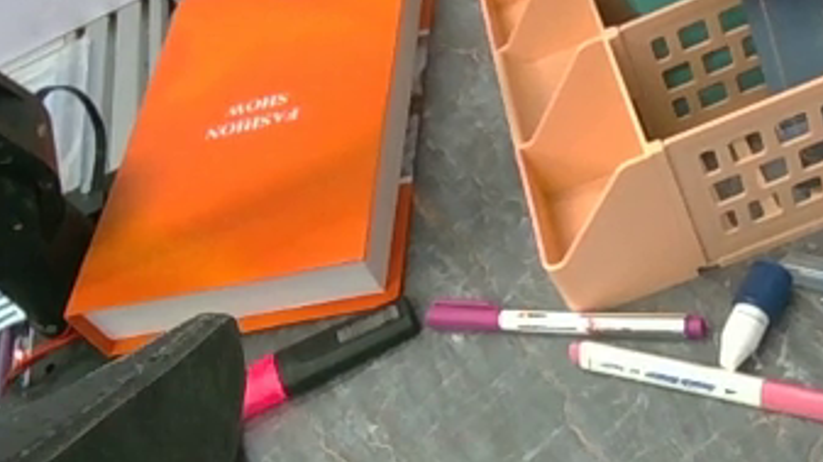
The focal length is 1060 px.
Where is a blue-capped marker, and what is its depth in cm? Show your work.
Position in the image: (768, 287)
Endpoints: (727, 367), (778, 265)
Size in the image = sqrt((778 - 727)**2 + (367 - 265)**2) = 114 px
Real size ~ 5.2 cm
Distance from the camera = focal length * real size / size in the image = 1060 * 5.2 / 114 = 48.4 cm
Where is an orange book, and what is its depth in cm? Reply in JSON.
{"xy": [257, 213], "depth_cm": 56.0}
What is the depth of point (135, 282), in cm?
55.5
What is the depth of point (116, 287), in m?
0.556
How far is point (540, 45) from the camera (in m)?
0.585
